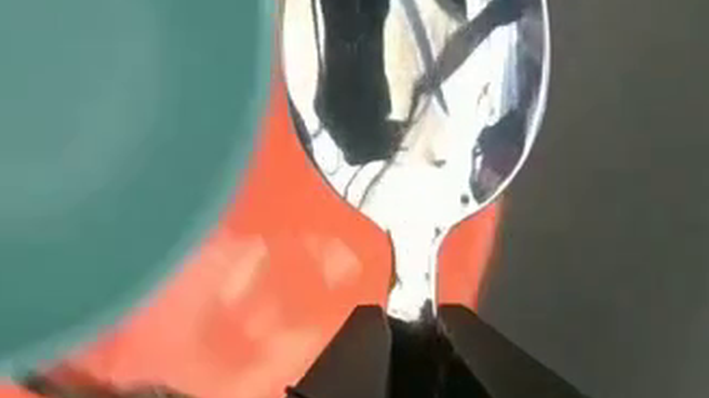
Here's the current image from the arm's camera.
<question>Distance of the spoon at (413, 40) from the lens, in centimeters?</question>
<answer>10</answer>
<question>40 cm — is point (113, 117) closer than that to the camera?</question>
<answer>Yes.</answer>
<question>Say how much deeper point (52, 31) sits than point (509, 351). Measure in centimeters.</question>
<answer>10</answer>
